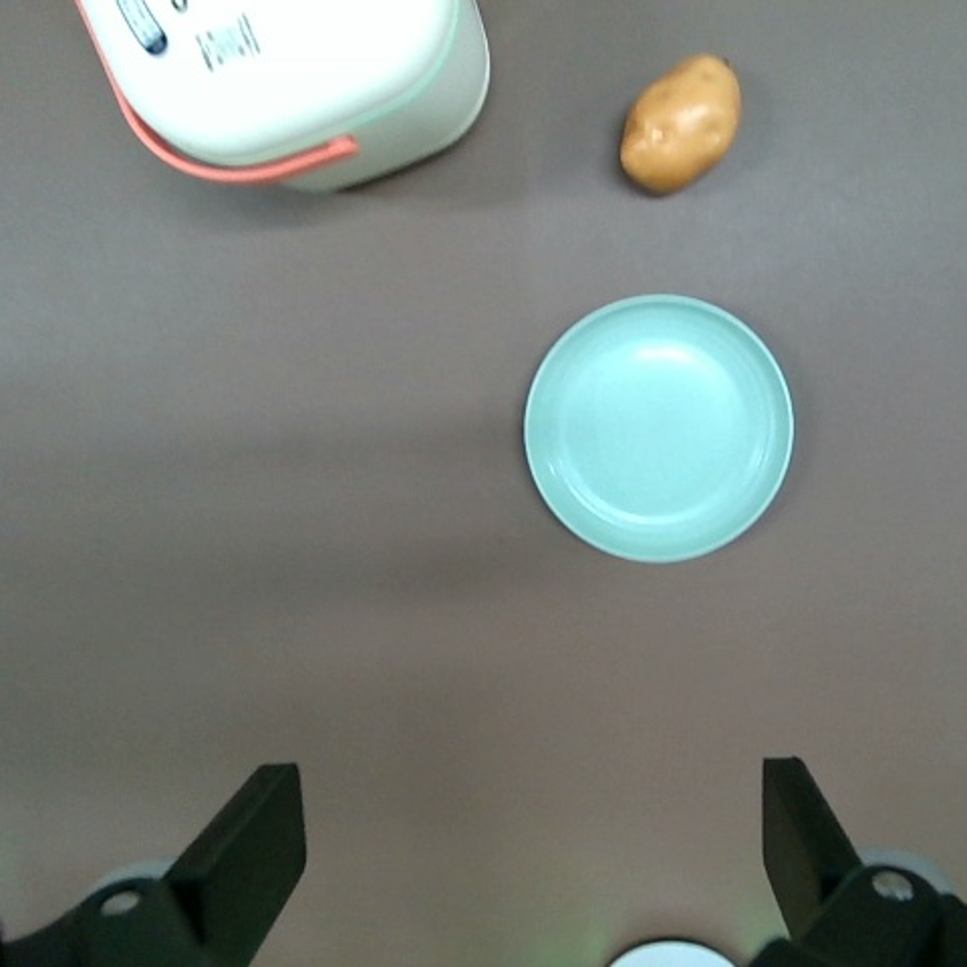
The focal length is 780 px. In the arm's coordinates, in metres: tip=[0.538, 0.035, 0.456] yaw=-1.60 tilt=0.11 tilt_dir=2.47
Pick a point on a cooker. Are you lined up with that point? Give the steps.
Cooker: pixel (297, 81)
Where the gripper would land: (617, 429)
Gap right in the picture ≈ -0.160 m
Gap up in the picture ≈ 0.208 m
Picture right, in the arm's axes = (cos(yaw), sin(yaw)) = (cos(-1.60), sin(-1.60)) = (-0.029, -1.000)
Picture up, in the arm's axes = (-sin(yaw), cos(yaw)) = (1.000, -0.029)
Move = gap right · picture right + gap up · picture up = -0.160 · (-0.029, -1.000) + 0.208 · (1.000, -0.029) = (0.213, 0.154) m
New position = tip + move = (0.538, 0.035) + (0.213, 0.154) = (0.751, 0.189) m
Length of the move = √(0.213² + 0.154²) = 0.263 m
Lined up (within 0.02 m)? 0.263 ≥ 0.02, so no
